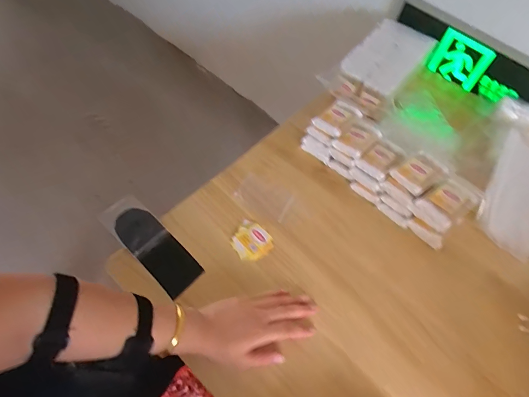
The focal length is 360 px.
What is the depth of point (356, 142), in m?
0.615
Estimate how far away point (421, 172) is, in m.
0.559
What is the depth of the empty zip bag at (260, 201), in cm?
62.9
